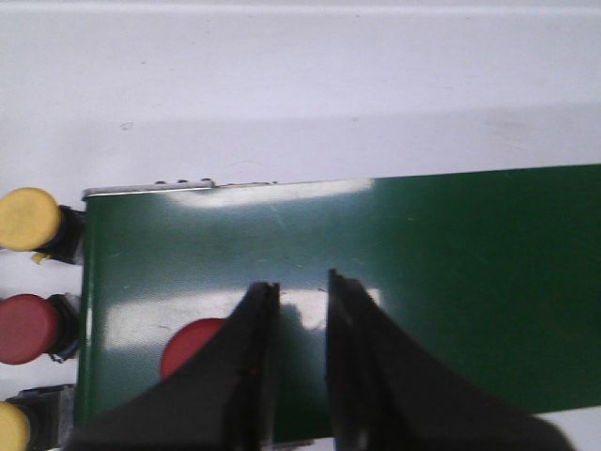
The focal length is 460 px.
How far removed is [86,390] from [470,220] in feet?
0.791

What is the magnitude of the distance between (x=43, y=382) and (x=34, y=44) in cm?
25.8

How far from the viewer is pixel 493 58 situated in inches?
15.38

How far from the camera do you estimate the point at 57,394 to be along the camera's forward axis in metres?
0.288

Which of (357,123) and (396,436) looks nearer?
(396,436)

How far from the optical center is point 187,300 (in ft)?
0.872

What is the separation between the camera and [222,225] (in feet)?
0.907

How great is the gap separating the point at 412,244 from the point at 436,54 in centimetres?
19.1

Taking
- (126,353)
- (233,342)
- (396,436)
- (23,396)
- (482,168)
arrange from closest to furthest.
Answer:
(396,436), (233,342), (126,353), (23,396), (482,168)

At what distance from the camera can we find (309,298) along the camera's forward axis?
27.0 centimetres

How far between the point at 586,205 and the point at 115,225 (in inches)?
11.39

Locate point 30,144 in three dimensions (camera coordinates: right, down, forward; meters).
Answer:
(-0.205, -0.046, 0.352)

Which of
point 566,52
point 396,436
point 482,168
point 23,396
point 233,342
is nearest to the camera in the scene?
point 396,436

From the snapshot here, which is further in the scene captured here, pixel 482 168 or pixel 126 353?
pixel 482 168

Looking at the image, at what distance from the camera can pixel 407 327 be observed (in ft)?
0.882

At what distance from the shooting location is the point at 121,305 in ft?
0.862

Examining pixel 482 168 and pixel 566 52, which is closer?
pixel 482 168

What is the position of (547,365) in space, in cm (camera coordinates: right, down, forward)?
(14.2, 9.3, 26.7)

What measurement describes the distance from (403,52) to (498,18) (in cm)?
9.1

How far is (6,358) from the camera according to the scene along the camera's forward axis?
24.9 centimetres

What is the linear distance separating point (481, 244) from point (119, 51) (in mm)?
310

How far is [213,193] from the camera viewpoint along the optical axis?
0.920 ft

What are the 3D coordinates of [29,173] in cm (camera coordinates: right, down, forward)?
(-20.3, -2.3, 34.7)
